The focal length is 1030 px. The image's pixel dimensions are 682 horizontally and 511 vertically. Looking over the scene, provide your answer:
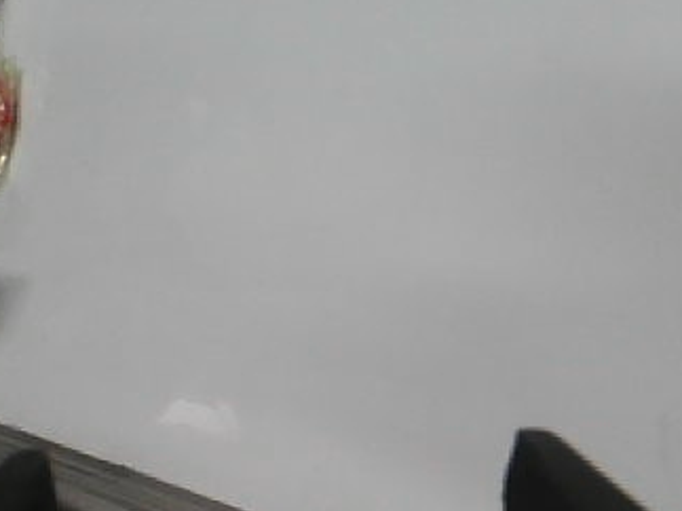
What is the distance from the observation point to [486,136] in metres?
0.289

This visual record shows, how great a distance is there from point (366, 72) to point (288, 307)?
7.4cm

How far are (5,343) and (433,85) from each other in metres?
0.173

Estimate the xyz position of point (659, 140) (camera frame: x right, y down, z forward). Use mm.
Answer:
(81, -29, 270)

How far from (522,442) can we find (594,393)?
0.164 m

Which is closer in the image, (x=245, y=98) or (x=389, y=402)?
(x=389, y=402)

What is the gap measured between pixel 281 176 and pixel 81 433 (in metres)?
0.109

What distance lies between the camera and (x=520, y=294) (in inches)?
11.08

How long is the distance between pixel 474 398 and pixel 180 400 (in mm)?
95

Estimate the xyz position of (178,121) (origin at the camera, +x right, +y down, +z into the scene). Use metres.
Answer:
(-0.053, -0.044, 0.333)

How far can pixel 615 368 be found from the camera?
27.0cm

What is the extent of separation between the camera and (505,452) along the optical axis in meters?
0.279

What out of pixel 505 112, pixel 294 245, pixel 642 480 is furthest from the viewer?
pixel 294 245

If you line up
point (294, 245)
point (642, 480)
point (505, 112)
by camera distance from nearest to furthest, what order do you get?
point (642, 480) < point (505, 112) < point (294, 245)

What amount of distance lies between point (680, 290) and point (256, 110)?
13.6 centimetres

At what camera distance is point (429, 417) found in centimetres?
28.9

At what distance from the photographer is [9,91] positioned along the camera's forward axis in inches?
14.20

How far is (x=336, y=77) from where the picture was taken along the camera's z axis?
31.0cm

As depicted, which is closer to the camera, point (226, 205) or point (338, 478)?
point (338, 478)

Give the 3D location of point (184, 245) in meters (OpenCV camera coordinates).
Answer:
(-0.050, -0.003, 0.328)

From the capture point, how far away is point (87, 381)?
13.33 inches

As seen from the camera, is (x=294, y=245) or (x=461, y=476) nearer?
(x=461, y=476)

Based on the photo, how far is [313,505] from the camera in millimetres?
301
